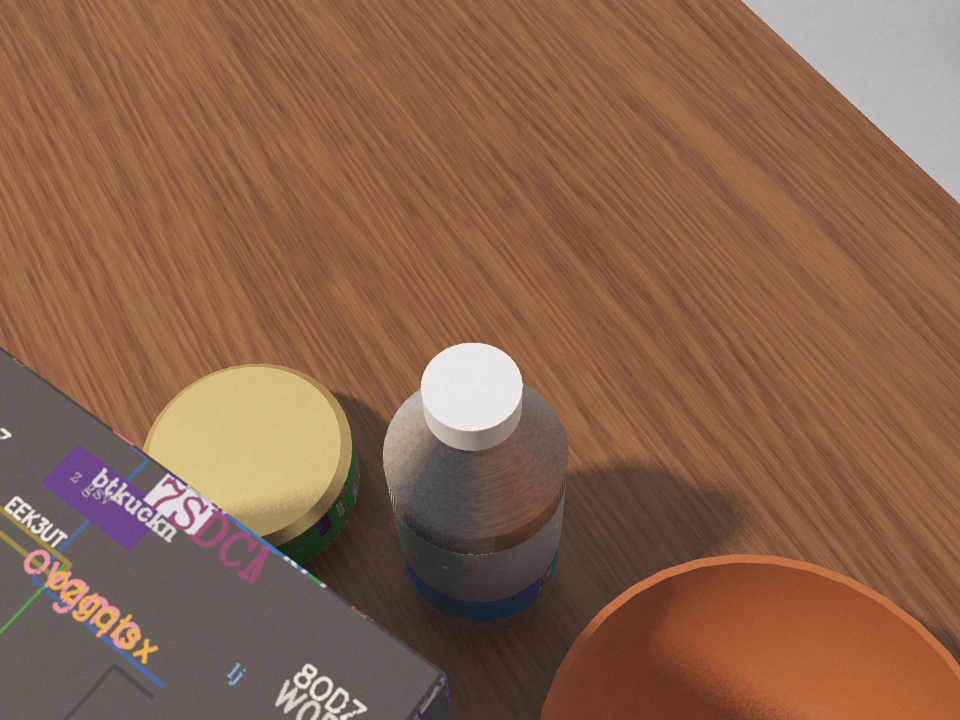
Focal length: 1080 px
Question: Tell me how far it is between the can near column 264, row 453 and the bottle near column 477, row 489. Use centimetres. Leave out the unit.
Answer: 12.9

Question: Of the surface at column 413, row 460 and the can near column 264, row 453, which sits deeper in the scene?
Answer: can near column 264, row 453

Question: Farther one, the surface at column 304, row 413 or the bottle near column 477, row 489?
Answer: surface at column 304, row 413

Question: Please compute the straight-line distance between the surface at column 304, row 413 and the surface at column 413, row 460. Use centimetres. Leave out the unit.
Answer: 11.2

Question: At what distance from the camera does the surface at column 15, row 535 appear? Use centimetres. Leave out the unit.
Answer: 21.9

